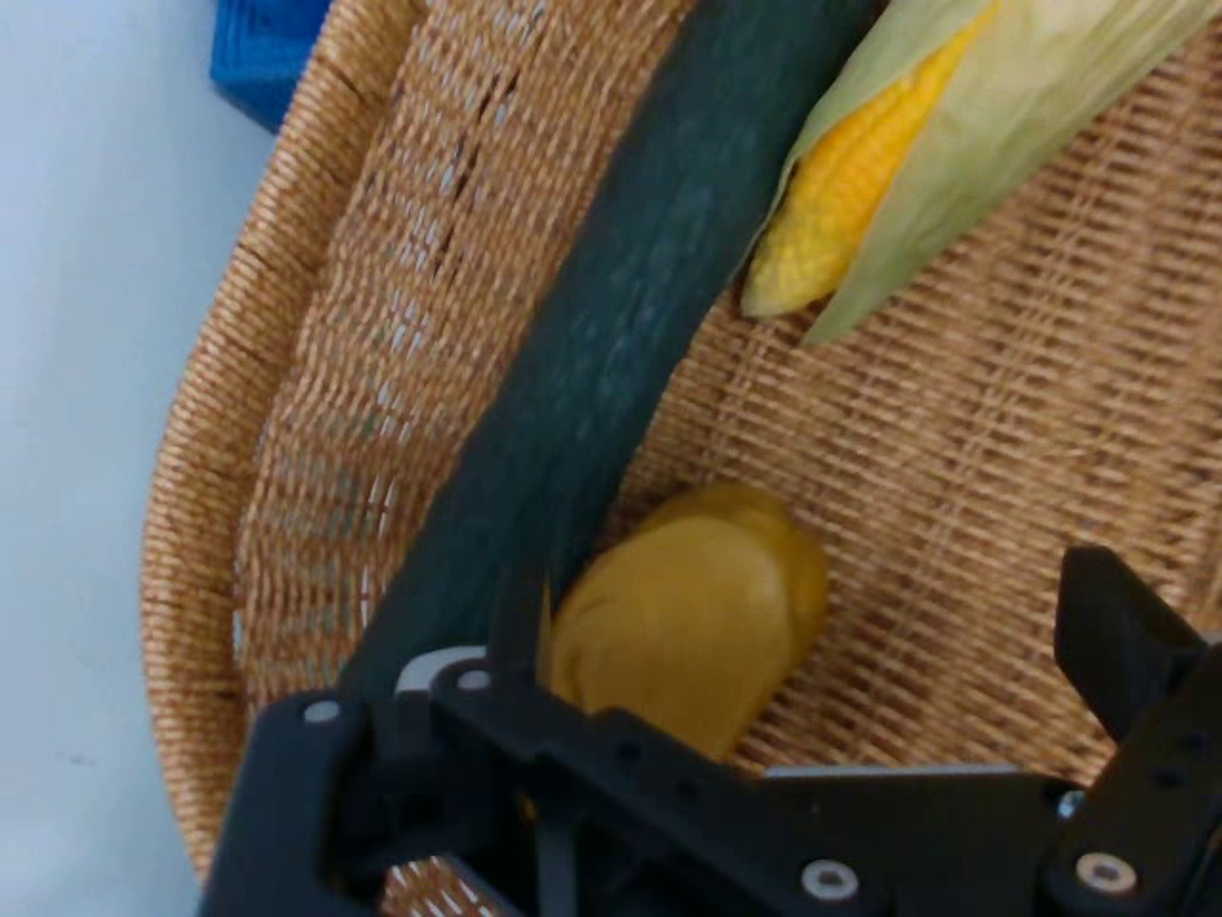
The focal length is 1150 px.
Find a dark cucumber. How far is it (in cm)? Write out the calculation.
Pixel: (676, 214)
Endpoints: (540, 308), (668, 376)
Apparent span = sqrt((668 - 540)^2 + (376 - 308)^2) = 145 px
Actual span ≈ 3.3 cm
Depth = focal length * actual span / apparent span = 1150 * 3.3 / 145 = 26.2 cm
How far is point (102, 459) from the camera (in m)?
0.451
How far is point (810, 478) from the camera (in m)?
0.287
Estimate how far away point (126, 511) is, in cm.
45.6
